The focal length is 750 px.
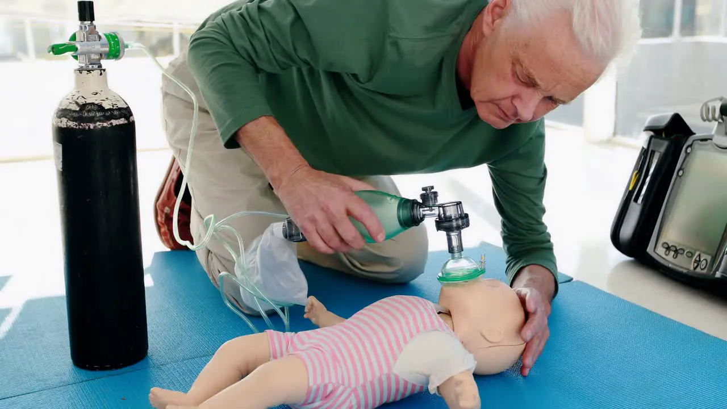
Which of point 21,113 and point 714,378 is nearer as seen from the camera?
point 714,378

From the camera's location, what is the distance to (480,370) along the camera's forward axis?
1451 mm

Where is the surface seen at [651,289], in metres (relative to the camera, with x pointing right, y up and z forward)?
(0.82, -0.24, 2.12)

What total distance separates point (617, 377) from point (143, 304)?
974 millimetres

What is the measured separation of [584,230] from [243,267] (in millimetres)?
1564

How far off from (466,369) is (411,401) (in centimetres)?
18

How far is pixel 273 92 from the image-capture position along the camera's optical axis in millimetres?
1787

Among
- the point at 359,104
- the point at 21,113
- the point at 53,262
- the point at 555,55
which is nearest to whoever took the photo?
the point at 555,55

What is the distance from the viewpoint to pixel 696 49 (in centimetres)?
422

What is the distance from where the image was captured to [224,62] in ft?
4.98

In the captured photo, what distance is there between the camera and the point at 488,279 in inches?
57.1

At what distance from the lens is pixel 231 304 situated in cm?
186

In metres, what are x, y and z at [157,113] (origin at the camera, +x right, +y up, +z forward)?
(-1.24, 0.55, 4.48)

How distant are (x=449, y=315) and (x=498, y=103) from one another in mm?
421

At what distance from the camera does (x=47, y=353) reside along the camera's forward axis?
1.59 metres

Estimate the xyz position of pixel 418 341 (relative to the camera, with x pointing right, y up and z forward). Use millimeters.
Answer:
(97, -242, 1321)

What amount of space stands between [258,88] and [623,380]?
95 cm

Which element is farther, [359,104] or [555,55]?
[359,104]

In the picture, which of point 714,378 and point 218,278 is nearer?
point 714,378

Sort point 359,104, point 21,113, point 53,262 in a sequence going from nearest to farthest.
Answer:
point 359,104
point 53,262
point 21,113

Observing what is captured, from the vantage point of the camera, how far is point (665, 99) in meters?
4.45

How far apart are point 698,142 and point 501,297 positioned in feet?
3.61

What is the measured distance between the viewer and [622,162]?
3926mm
